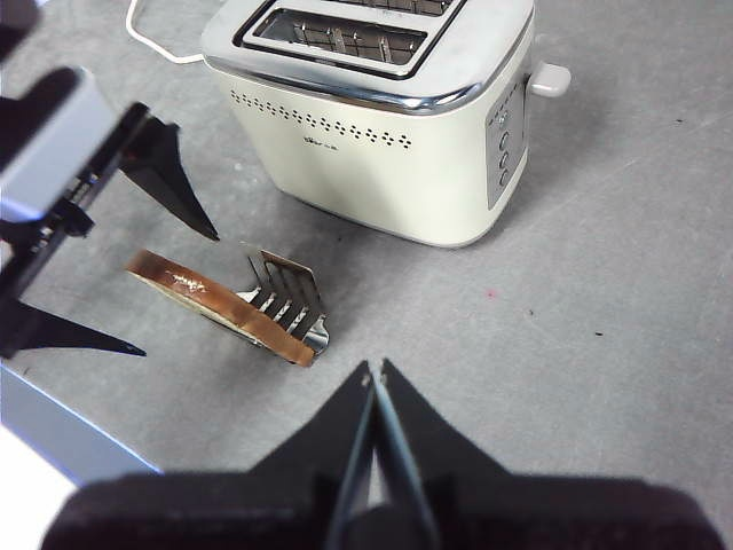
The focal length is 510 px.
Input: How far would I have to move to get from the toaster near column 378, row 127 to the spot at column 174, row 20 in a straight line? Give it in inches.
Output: approx 23.9 inches
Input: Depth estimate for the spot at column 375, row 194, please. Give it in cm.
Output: 43.7 centimetres from the camera.
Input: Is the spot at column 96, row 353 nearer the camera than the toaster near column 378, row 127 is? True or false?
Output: false
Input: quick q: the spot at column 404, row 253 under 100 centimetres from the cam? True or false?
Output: true
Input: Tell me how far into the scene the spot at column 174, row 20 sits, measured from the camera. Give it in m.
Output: Estimated at 0.795 metres.
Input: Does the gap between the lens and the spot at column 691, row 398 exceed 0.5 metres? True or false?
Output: false
